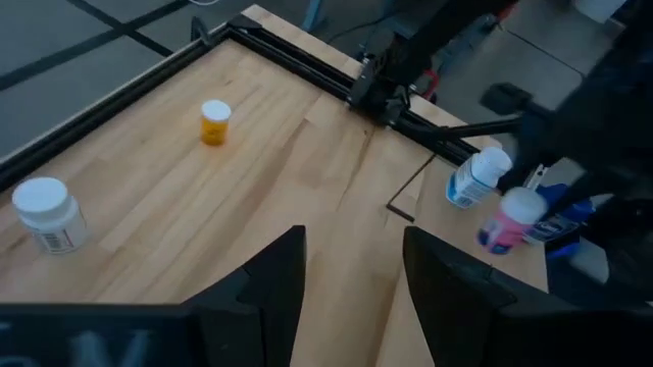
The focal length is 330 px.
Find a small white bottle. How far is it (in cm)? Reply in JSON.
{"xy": [51, 215], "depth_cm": 34.0}
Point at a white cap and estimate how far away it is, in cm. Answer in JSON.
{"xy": [524, 207], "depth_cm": 33.6}
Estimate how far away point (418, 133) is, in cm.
76.3
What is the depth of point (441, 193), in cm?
47.0
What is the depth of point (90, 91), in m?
1.65
